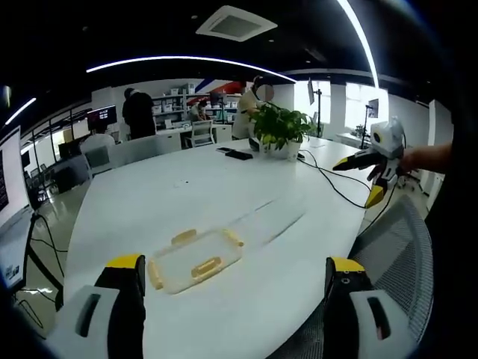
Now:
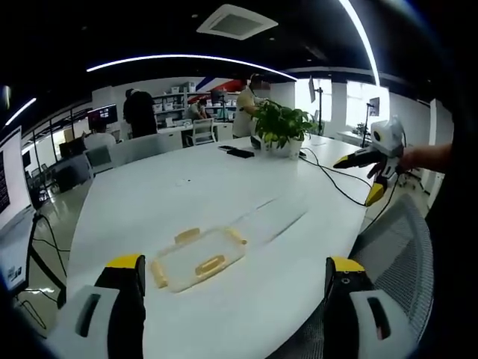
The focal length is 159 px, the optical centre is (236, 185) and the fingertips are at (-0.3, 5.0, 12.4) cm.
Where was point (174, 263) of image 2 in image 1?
[171, 264]
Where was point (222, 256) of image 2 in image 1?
[219, 258]
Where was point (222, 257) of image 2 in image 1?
[219, 259]
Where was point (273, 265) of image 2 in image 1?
[270, 267]
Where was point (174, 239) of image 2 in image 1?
[171, 241]
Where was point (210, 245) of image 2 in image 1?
[207, 246]
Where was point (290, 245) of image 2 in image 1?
[287, 248]
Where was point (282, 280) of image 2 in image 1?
[279, 282]
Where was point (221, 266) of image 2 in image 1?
[217, 268]
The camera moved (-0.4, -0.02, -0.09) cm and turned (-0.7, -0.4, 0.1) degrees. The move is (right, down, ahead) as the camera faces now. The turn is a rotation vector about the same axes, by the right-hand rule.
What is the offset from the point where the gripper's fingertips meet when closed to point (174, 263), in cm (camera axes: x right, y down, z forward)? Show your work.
Match in image 1: (171, 264)
Lens distortion: too large to triangulate
Depth by eye ≈ 26.9 cm
Right of the camera ≈ -12.4 cm
Down from the camera ≈ 15.4 cm
From the fingertips = (right, down, depth) - fingertips = (-12.4, 15.4, 26.9) - (-0.3, 5.0, 12.4) = (-12.1, 10.4, 14.5) cm
Would the fingertips close on that exact spot? no
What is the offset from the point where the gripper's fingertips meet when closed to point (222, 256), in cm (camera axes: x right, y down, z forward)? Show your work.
Match in image 1: (219, 258)
Lens distortion: small
Without the rotation = (219, 258) rotated by (0.7, 0.4, -0.1) degrees = (220, 256)
Shift in x = 220 - 222 = -2 px, too small to triangulate
Depth by eye ≈ 25.9 cm
Right of the camera ≈ -2.4 cm
Down from the camera ≈ 12.5 cm
From the fingertips = (right, down, depth) - fingertips = (-2.4, 12.5, 25.9) - (-0.3, 5.0, 12.4) = (-2.1, 7.5, 13.5) cm
Would the fingertips close on that exact spot? no
